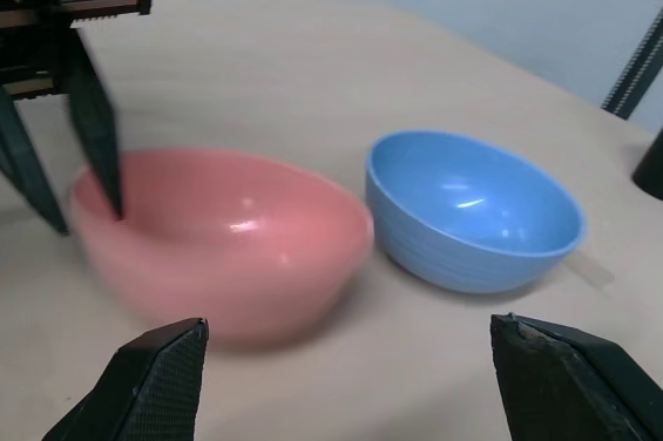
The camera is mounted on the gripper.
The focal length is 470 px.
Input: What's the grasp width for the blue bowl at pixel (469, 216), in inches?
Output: 4 in
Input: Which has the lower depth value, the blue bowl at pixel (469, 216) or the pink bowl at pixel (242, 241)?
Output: Going with the pink bowl.
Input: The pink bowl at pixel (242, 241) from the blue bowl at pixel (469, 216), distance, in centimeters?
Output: Close to 16 cm.
